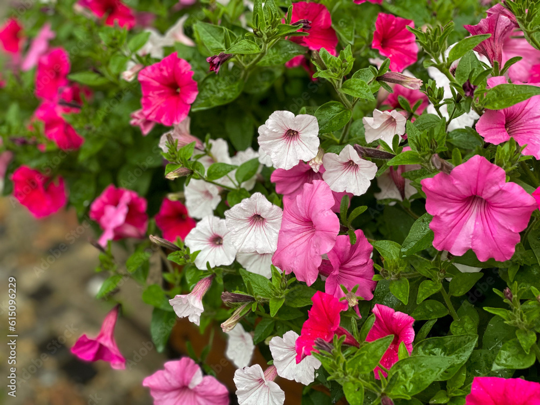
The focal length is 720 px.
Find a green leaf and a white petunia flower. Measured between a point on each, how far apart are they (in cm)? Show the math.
Green leaf: at (430, 310), depth ≈ 50.7 cm
White petunia flower: at (289, 138), depth ≈ 52.3 cm
Offset in the image plane ≈ 15.7 cm
Depth offset = 52.3 - 50.7 = 1.6 cm
Total distance = √(offset in the image plane² + depth offset²) = √(15.7² + 1.6²) = 15.8 cm
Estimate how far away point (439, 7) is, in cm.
65.1
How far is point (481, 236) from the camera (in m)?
0.463
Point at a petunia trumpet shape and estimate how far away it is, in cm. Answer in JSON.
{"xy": [477, 210], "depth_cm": 47.0}
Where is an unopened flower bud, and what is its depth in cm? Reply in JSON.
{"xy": [401, 80], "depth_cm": 52.1}
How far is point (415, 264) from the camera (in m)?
0.511
